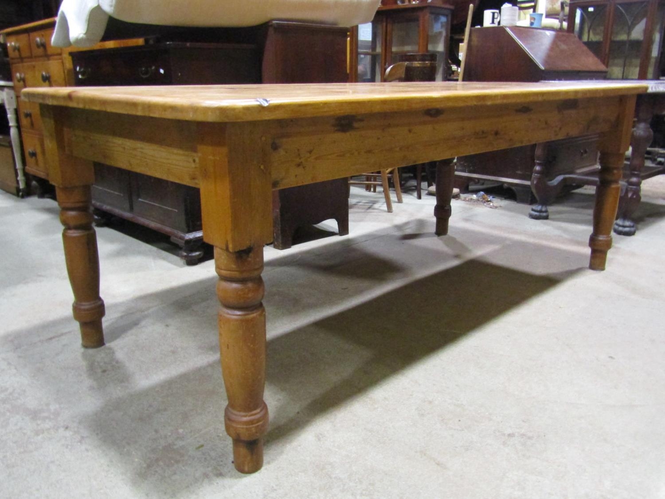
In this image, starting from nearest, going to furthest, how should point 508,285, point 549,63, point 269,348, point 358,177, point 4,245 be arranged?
point 269,348 < point 508,285 < point 4,245 < point 549,63 < point 358,177

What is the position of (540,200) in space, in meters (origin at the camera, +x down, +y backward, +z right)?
(-0.25, -2.84, 1.05)

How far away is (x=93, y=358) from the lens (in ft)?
4.66

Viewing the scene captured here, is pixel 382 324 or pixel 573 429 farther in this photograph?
pixel 382 324

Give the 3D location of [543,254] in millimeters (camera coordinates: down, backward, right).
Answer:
(21, -2258, 847)

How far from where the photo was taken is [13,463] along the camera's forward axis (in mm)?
1040

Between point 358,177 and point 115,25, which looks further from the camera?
point 358,177

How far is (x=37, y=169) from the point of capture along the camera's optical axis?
298 centimetres

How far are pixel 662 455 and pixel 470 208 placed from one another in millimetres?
2097

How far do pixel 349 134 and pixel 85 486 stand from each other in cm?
78

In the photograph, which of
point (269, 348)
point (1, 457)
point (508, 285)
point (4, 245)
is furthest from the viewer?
point (4, 245)

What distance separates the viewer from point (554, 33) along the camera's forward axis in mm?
3197

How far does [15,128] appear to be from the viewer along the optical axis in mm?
3072

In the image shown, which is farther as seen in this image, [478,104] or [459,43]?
[459,43]

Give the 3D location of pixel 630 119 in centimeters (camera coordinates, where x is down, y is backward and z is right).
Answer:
(-45, -194, 103)

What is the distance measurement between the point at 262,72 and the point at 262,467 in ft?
5.01

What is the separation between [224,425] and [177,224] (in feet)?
4.14

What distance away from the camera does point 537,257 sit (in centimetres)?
223

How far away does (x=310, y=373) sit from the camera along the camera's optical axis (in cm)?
136

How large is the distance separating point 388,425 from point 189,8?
146 centimetres

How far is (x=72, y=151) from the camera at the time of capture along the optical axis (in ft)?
4.15

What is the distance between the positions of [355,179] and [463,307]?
2.23 meters

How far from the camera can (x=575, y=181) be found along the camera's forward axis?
2.80 metres
